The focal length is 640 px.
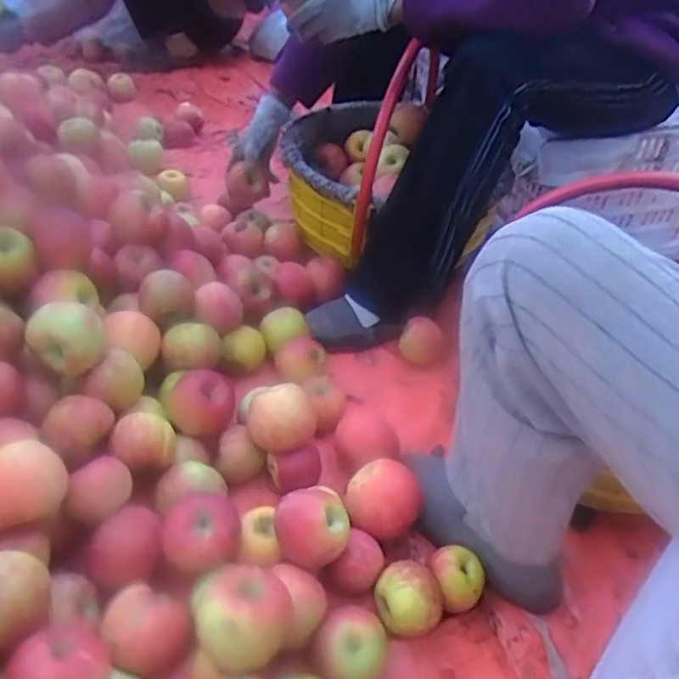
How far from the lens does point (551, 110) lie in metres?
0.90

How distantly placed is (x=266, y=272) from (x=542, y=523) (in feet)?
2.12

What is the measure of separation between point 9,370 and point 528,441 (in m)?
0.56

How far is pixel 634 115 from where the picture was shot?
0.99 meters

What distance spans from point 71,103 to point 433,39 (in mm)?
832

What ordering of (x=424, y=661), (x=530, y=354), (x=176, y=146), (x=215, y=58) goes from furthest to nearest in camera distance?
1. (x=215, y=58)
2. (x=176, y=146)
3. (x=424, y=661)
4. (x=530, y=354)

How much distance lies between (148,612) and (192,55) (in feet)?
5.50

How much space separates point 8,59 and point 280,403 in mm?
1297

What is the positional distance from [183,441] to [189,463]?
44 mm

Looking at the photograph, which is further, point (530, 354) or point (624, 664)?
point (624, 664)

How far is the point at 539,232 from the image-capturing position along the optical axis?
0.43m

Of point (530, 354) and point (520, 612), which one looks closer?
point (530, 354)

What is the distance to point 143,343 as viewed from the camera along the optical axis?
80.5cm

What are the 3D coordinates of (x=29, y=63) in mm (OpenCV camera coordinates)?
(-796, -709, 1653)

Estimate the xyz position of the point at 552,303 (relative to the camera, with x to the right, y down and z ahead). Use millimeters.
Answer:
(136, -23, 410)

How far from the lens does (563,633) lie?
70.0 centimetres

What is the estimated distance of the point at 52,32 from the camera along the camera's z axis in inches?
68.57

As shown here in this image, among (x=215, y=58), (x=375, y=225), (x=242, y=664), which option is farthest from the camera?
(x=215, y=58)

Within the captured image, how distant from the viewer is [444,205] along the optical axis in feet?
2.91

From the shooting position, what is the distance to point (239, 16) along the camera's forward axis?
1949mm

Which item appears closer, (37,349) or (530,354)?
(530,354)

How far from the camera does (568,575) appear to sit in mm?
740

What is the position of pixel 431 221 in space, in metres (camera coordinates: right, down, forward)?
(0.129, -0.165, 0.903)
